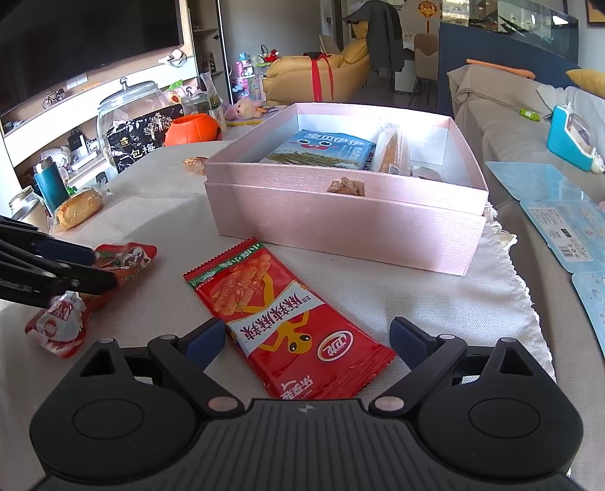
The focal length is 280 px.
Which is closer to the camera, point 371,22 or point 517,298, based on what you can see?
point 517,298

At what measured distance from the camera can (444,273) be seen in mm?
179

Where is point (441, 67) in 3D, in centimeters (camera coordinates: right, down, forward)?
(81.7, -113.1, 128.0)

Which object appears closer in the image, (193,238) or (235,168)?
(235,168)

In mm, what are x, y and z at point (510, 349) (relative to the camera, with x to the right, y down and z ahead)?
(64, 30, 68)

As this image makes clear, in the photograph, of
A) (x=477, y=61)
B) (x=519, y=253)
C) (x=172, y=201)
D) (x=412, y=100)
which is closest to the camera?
(x=172, y=201)

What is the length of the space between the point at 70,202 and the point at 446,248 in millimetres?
402

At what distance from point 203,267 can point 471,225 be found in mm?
184

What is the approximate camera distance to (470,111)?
39.59 inches

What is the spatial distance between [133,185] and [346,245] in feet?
1.08

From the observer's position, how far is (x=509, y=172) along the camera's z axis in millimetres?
505

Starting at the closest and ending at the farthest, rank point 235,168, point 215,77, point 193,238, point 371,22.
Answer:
point 235,168 < point 193,238 < point 371,22 < point 215,77

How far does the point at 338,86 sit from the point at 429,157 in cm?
157.1

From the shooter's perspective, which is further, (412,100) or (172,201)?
(412,100)

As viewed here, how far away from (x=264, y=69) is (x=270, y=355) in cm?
378.9

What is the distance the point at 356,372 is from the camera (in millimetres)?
128

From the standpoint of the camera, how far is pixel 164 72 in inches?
66.71

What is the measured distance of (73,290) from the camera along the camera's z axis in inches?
5.15

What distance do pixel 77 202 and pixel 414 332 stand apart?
1.247 feet

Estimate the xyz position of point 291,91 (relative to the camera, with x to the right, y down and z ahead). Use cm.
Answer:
(-9.3, -103.4, 158.1)

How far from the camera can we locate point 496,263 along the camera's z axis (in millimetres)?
179

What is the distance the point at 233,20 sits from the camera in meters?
2.31

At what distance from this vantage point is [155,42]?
1528 mm
